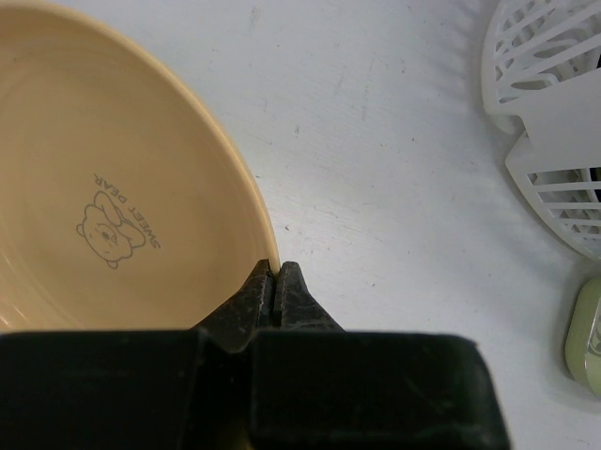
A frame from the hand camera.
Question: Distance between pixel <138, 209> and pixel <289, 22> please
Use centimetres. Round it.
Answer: 22 centimetres

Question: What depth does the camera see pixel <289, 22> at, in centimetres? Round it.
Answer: 30 centimetres

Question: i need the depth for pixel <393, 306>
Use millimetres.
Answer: 332 millimetres

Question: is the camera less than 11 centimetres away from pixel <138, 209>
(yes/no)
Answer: no

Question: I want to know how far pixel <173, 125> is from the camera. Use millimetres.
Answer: 144 millimetres

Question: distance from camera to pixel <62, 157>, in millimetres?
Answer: 159 millimetres

